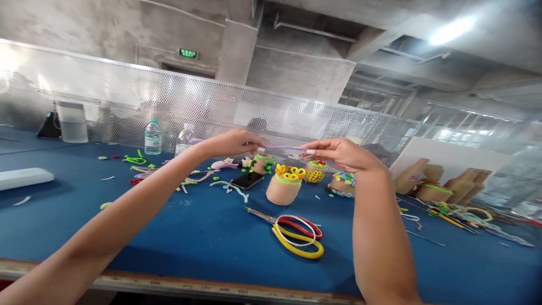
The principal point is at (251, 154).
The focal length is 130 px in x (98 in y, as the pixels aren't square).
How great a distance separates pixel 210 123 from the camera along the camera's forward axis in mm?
688

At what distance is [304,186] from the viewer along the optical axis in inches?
23.84

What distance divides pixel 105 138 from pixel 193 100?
0.525 m

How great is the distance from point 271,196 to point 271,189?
0.027m

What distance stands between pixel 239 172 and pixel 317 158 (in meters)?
0.392

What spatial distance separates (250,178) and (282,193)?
305mm

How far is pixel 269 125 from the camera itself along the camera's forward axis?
69.6 cm

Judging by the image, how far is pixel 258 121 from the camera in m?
0.689

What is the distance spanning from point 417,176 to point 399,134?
302mm

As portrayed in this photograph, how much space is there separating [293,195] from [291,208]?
57 mm

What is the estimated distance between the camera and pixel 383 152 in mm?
765

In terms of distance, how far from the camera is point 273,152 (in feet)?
2.544

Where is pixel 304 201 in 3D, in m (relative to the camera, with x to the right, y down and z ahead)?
(0.182, 0.214, 0.462)

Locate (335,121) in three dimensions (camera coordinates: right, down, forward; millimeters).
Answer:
(431, -226, 692)

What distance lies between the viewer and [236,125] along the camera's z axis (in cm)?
68.7

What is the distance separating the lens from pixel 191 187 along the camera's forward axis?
1.411 ft

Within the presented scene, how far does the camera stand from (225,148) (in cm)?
22.4

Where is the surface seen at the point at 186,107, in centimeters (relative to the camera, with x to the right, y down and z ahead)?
(-32.1, -30.8, 66.3)
